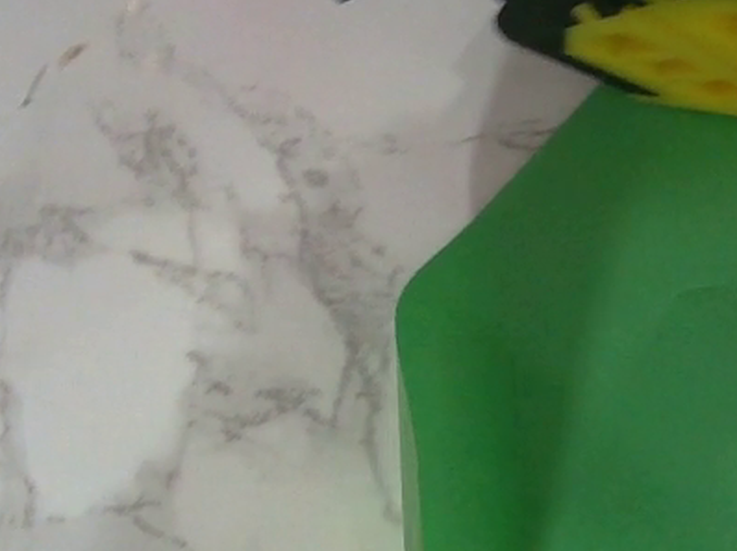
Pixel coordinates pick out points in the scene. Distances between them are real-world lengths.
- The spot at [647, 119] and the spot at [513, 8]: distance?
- 37 mm
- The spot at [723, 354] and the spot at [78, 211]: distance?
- 134 mm
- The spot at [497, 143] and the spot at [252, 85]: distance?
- 59 mm
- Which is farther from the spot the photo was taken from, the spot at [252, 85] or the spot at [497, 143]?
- the spot at [252, 85]
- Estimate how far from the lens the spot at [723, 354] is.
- 101 mm
